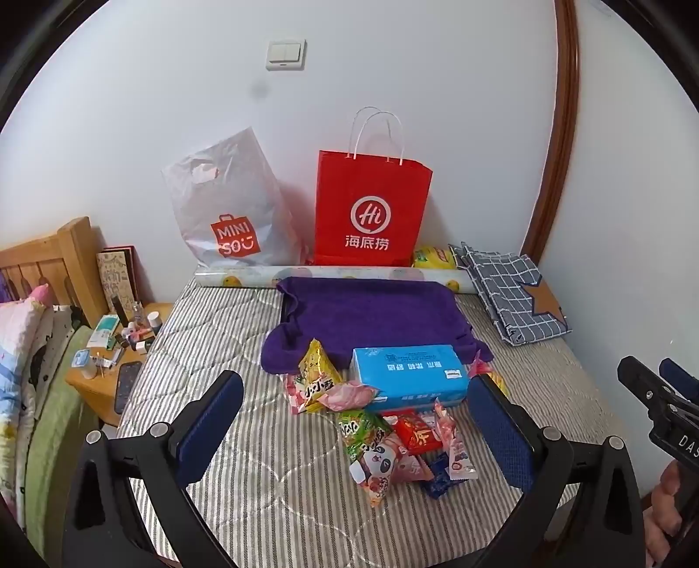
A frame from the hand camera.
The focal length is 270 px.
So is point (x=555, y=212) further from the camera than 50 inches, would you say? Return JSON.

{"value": false}

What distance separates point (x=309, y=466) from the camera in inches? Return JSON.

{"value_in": 10.6}

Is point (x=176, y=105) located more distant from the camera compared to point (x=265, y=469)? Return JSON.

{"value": true}

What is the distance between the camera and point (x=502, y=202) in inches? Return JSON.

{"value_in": 27.1}

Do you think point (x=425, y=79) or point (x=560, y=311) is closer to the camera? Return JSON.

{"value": "point (x=425, y=79)"}

